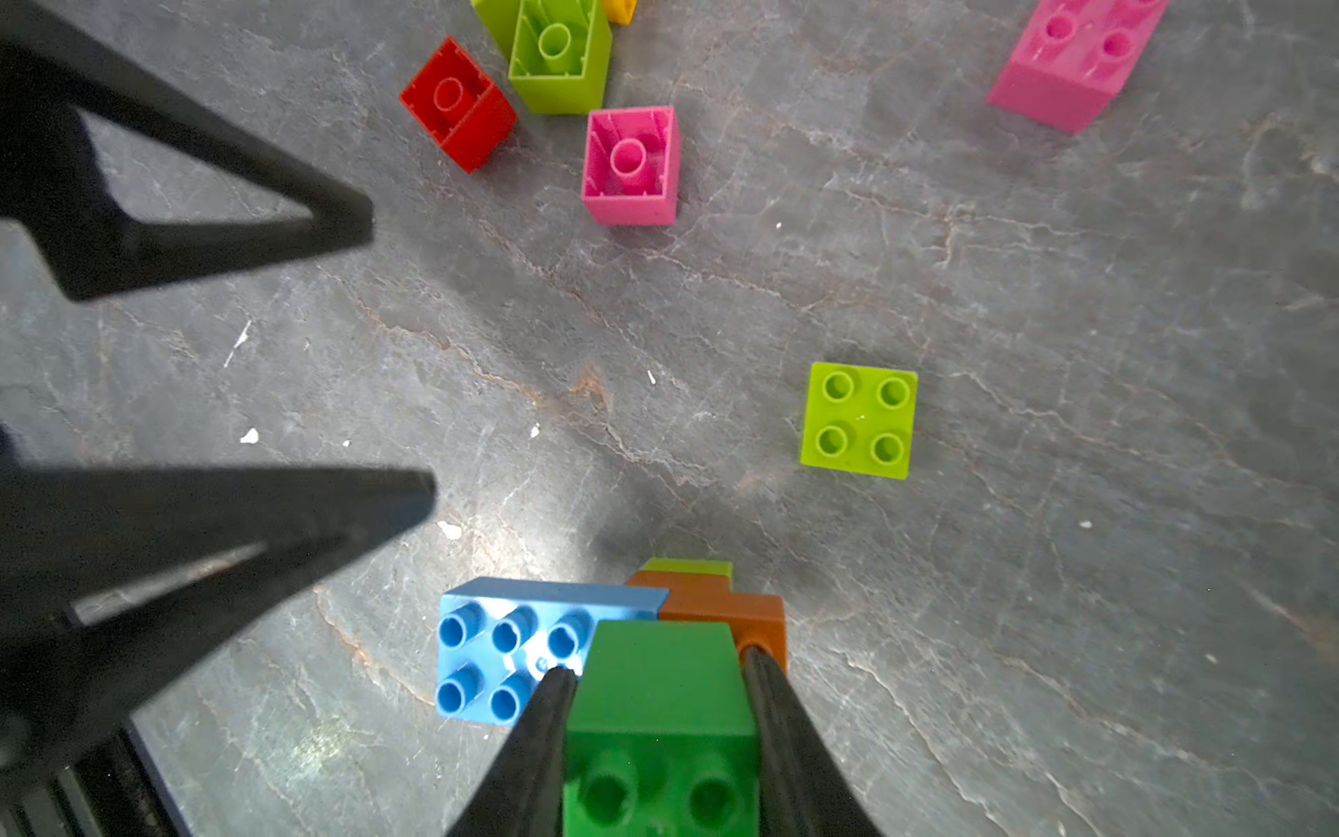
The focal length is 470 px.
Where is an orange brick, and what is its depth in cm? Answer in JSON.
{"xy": [723, 604], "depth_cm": 12.6}
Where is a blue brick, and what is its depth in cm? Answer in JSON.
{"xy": [506, 644], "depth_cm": 12.6}
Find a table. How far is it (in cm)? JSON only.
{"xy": [1015, 581], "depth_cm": 15.3}
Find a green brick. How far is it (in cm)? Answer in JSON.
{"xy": [660, 709], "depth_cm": 7.9}
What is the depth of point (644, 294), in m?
0.187
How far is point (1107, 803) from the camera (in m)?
0.143
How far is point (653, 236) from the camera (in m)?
0.188
